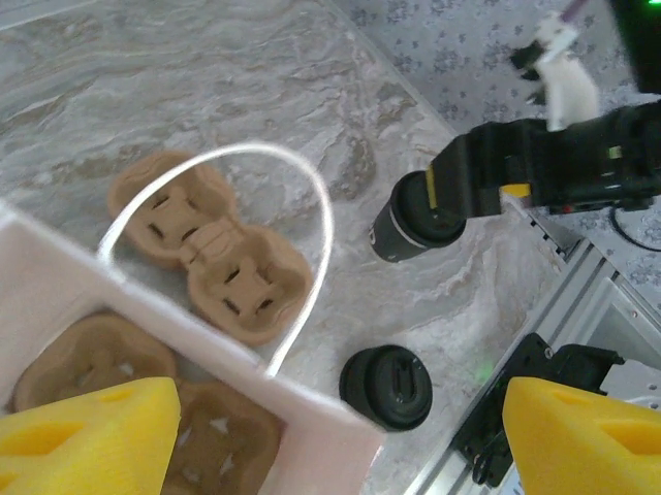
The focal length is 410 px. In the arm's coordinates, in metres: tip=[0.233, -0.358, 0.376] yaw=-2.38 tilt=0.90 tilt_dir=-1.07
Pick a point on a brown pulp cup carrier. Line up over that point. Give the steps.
Brown pulp cup carrier: pixel (228, 440)
Where the gripper would land: (232, 419)
Gap right in the picture ≈ 0.000 m
Gap up in the picture ≈ -0.019 m
Picture right, in the arm's axes = (cos(yaw), sin(yaw)) = (cos(-2.38), sin(-2.38)) = (-0.724, -0.690)
Picture up, in the arm's axes = (-sin(yaw), cos(yaw)) = (0.690, -0.724)
Move = gap right · picture right + gap up · picture up = 0.000 · (-0.724, -0.690) + (-0.019) · (0.690, -0.724) = (-0.013, 0.014) m
Target = tip + move = (0.233, -0.358) + (-0.013, 0.014) = (0.220, -0.344) m
Length of the move = √((-0.013)² + 0.014²) = 0.019 m
Lined up before the move (within 0.02 m)? 0.019 < 0.02, so yes
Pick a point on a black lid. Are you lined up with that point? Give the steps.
Black lid: pixel (384, 381)
Where the gripper would land: (232, 419)
Gap right in the picture ≈ 0.145 m
Gap up in the picture ≈ 0.037 m
Picture right, in the arm's axes = (cos(yaw), sin(yaw)) = (cos(-2.38), sin(-2.38)) = (-0.724, -0.690)
Picture up, in the arm's axes = (-sin(yaw), cos(yaw)) = (0.690, -0.724)
Move = gap right · picture right + gap up · picture up = 0.145 · (-0.724, -0.690) + 0.037 · (0.690, -0.724) = (-0.079, -0.127) m
Target = tip + move = (0.233, -0.358) + (-0.079, -0.127) = (0.154, -0.485) m
Length of the move = √((-0.079)² + (-0.127)²) = 0.150 m
Lined up (within 0.02 m)? 0.150 ≥ 0.02, so no
